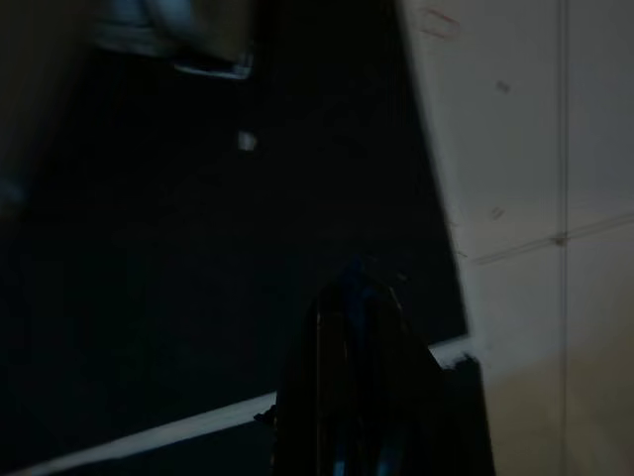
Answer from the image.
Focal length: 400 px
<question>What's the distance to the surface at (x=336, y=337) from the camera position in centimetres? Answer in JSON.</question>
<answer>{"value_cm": 7.9}</answer>
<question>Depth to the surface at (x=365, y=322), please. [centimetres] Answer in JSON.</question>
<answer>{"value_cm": 8.1}</answer>
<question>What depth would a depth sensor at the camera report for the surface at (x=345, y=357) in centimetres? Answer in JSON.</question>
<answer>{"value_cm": 7.5}</answer>
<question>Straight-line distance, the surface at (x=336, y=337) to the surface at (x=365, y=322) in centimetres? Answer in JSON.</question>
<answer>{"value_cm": 0.7}</answer>
